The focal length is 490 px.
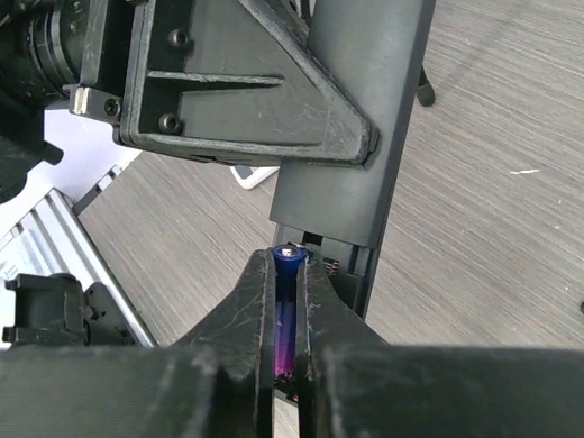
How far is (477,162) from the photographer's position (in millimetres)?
466

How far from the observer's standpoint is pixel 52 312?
17.06 inches

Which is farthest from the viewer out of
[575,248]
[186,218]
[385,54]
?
[186,218]

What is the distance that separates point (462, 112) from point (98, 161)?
1.762ft

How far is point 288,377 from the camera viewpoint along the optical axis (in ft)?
0.418

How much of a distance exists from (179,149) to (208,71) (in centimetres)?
2.9

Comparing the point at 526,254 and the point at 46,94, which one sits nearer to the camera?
the point at 46,94

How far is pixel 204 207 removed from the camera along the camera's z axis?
0.587 meters

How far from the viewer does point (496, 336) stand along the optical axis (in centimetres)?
39.3

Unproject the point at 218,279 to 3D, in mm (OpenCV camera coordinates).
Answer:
(-80, 65, 532)

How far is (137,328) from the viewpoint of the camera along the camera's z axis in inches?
21.25

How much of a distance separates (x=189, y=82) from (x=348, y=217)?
0.071m

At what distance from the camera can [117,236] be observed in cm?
62.8

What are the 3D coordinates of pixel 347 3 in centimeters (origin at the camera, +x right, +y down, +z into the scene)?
(1.7, -6.5, 14.5)

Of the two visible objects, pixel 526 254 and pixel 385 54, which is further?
pixel 526 254

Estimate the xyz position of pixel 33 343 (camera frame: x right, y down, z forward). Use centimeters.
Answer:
(-21.6, 10.3, 40.7)

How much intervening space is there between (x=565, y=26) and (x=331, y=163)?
1.559 ft

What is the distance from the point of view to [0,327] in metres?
0.399

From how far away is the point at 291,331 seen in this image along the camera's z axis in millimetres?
122

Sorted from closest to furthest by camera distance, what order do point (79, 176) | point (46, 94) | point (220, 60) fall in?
1. point (220, 60)
2. point (46, 94)
3. point (79, 176)

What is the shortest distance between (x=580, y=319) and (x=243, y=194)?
36.0 centimetres

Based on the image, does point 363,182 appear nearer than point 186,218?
Yes

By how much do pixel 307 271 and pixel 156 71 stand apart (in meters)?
0.088
